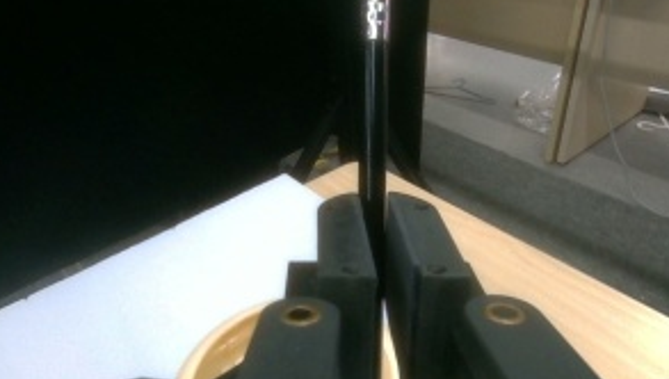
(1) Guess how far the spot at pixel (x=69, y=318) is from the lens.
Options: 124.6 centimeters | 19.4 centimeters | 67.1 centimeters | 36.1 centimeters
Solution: 36.1 centimeters
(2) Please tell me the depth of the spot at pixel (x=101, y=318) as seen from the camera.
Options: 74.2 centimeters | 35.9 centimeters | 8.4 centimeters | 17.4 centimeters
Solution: 35.9 centimeters
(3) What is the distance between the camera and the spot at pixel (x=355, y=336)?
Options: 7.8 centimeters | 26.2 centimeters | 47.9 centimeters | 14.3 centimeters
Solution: 7.8 centimeters
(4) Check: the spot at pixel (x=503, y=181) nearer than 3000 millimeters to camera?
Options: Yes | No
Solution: Yes
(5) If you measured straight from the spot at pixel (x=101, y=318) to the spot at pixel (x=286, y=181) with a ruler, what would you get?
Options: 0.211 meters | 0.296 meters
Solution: 0.211 meters
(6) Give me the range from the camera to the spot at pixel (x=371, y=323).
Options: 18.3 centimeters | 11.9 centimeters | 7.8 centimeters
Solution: 7.8 centimeters
